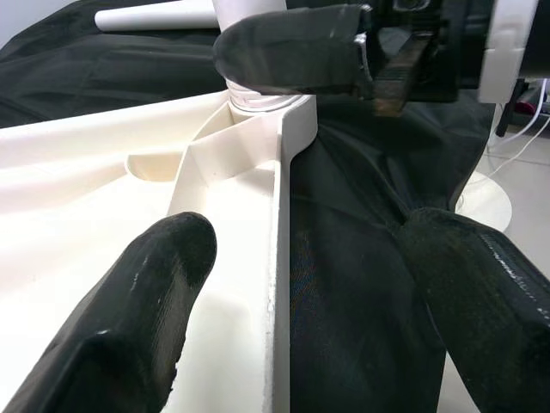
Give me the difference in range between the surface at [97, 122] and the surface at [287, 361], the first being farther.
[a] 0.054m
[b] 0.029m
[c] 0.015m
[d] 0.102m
d
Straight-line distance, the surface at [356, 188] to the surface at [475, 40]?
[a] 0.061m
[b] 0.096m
b
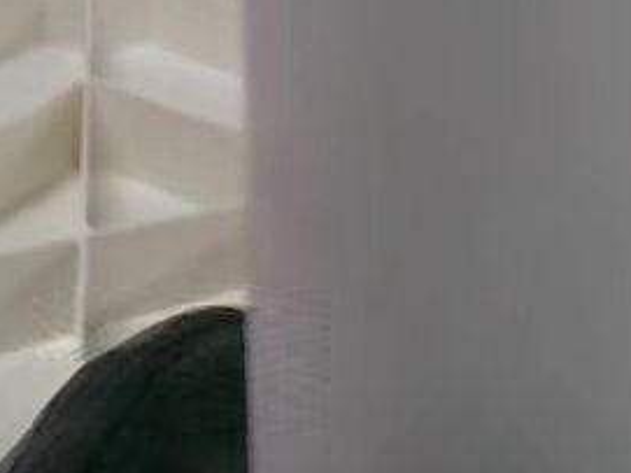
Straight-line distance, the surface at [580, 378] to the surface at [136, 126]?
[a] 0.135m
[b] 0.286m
b
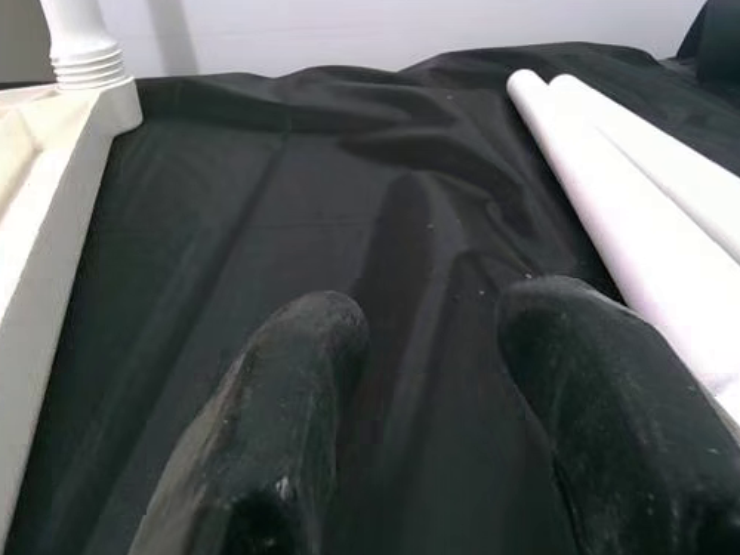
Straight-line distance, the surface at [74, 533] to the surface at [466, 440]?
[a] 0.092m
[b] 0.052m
a
